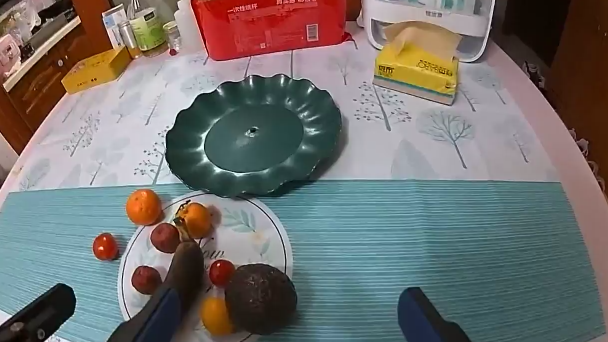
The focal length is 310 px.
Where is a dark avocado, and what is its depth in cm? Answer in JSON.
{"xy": [261, 295], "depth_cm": 20.5}
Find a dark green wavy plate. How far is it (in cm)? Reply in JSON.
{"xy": [252, 135], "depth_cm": 35.6}
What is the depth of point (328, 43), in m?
0.47
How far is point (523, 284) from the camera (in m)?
0.24
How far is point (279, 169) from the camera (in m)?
0.33
